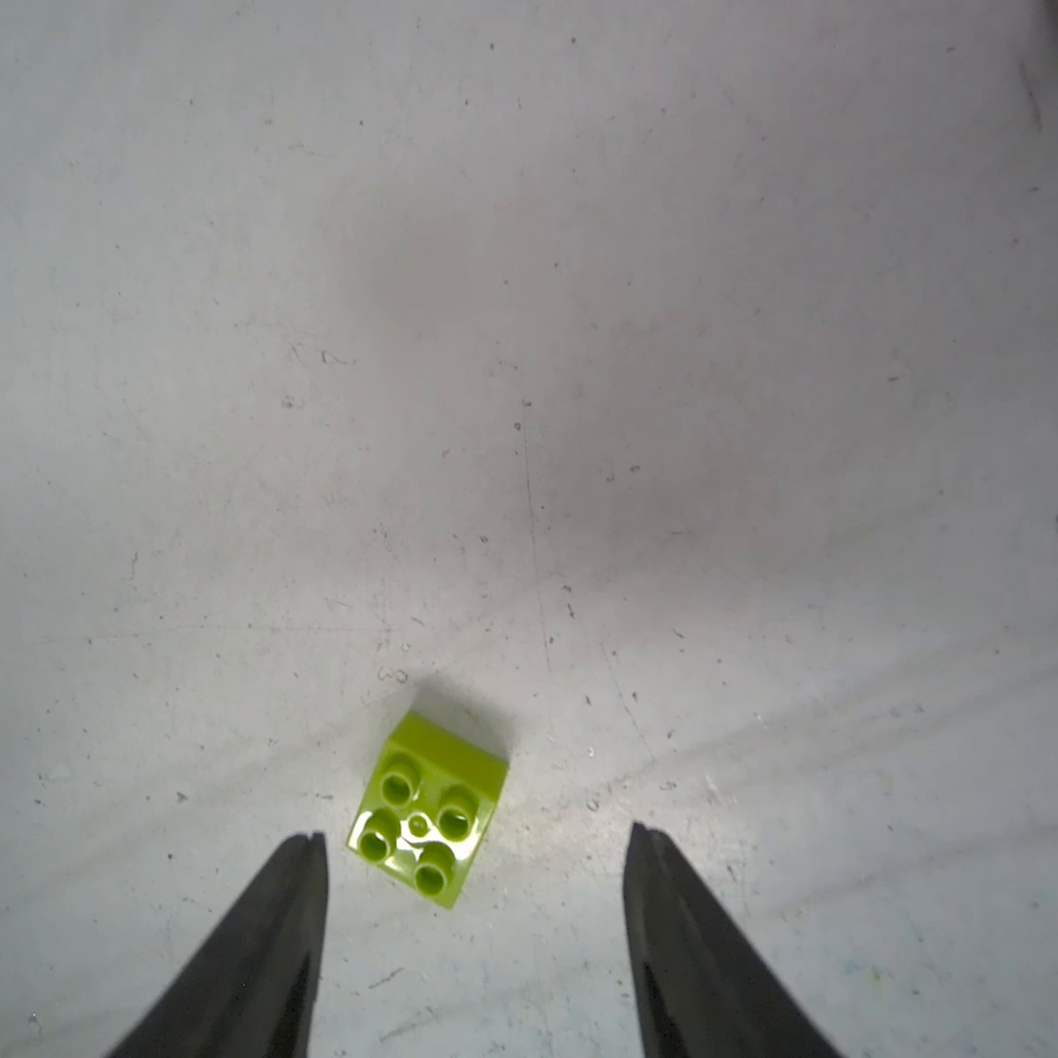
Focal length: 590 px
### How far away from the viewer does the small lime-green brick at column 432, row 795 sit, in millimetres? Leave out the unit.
147

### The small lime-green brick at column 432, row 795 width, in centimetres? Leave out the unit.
3.0

